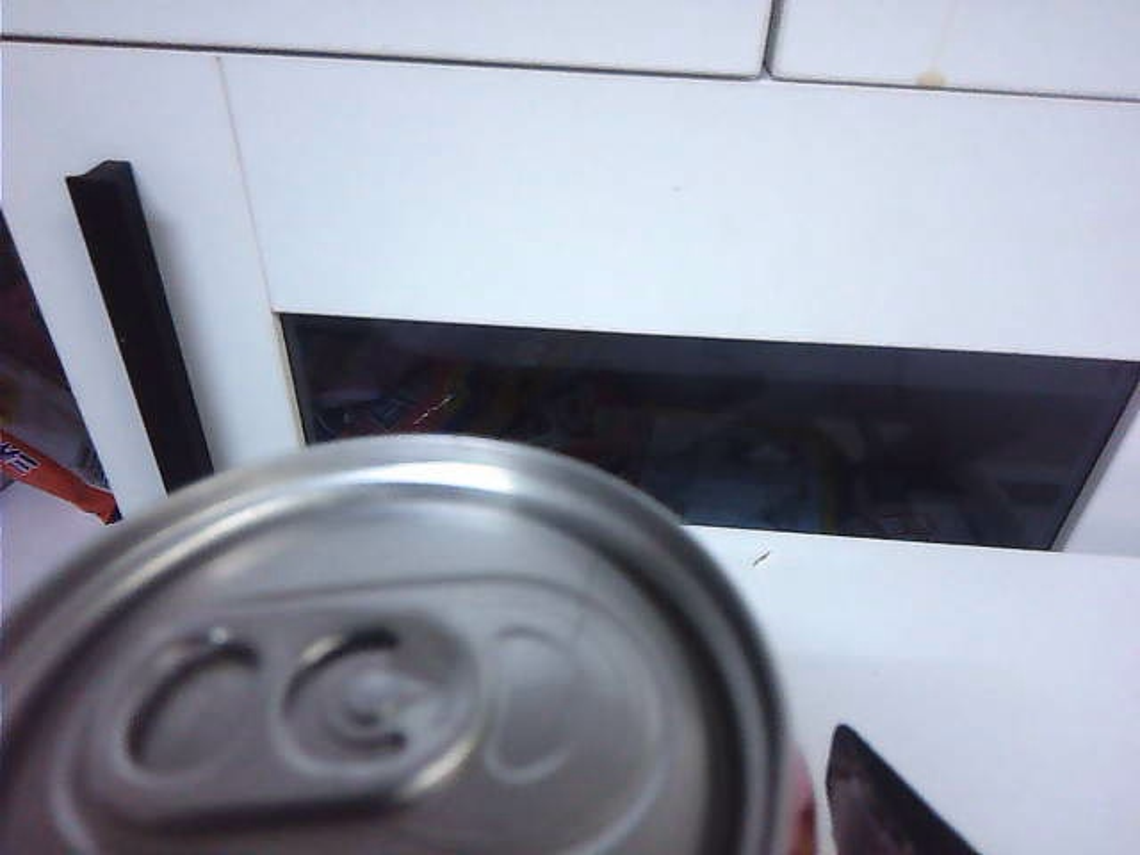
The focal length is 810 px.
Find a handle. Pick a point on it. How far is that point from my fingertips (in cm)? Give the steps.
Where the fingertips would meet: pixel (504, 740), depth ~ 9.6 cm
Handle: pixel (104, 195), depth ~ 19.8 cm
Forward = object depth - fingertip depth = 19.8 - 9.6 = 10.2 cm
Right of the fingertips ~ -10.7 cm
Down from the fingertips ~ -9.3 cm
Total distance = sqrt(forward**2 + right**2 + down**2) = sqrt(10.2**2 + (-10.7)**2 + (-9.3)**2) = 17.5 cm
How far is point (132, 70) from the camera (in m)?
0.190
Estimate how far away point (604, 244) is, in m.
0.211
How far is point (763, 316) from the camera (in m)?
0.221
